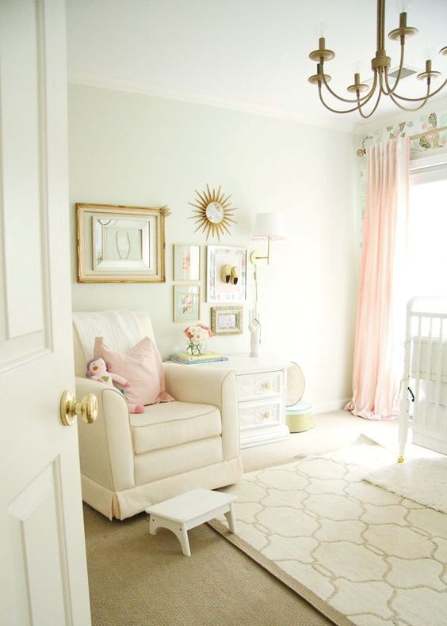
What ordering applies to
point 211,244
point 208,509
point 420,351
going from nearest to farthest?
1. point 208,509
2. point 420,351
3. point 211,244

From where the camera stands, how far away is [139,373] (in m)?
2.88

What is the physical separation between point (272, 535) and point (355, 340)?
260 centimetres

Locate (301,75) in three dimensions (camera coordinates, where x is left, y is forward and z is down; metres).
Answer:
(-0.52, 3.34, -1.58)

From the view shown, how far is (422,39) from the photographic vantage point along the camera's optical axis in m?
2.83

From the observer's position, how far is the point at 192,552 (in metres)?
2.20

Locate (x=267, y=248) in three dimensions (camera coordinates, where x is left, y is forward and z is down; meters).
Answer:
(-0.36, 4.11, -0.53)

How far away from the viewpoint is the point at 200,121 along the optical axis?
372 centimetres

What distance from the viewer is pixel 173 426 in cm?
257

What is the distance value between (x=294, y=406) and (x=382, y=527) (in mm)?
1557

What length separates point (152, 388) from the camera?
9.49 feet

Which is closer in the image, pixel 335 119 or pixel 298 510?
pixel 298 510

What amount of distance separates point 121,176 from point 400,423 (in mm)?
2465

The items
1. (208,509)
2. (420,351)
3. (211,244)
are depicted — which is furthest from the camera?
(211,244)

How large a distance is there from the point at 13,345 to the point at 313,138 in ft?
13.2

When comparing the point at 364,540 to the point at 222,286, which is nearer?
the point at 364,540

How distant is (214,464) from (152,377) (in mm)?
604

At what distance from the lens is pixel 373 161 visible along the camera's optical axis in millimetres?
4312

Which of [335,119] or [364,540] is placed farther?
[335,119]

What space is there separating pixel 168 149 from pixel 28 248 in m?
2.98

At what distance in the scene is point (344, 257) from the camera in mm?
4570

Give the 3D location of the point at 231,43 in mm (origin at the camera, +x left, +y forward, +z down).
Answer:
(-43, 2861, -1532)

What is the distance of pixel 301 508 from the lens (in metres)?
2.59
